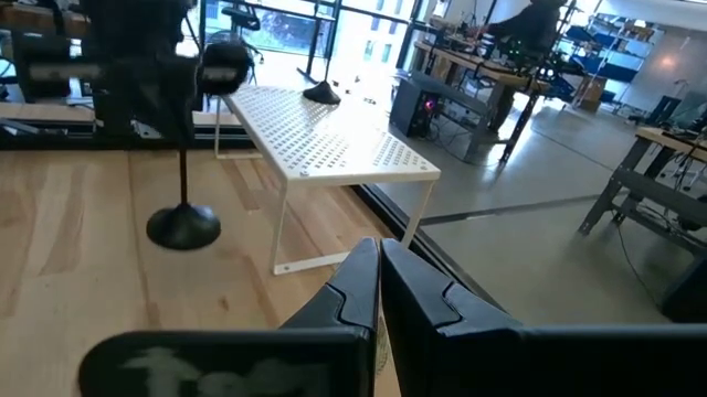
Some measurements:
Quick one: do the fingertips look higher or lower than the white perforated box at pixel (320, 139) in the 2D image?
In the 2D image, the fingertips appear lower than the white perforated box at pixel (320, 139).
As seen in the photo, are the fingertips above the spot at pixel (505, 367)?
Yes.
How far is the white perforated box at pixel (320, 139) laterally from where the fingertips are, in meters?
The lateral move that lines the hand up with the white perforated box at pixel (320, 139) is 0.051 m left.
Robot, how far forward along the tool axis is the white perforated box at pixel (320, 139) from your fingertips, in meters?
In the pointing direction, the distance still to close between the jaws and the white perforated box at pixel (320, 139) is 0.373 m.
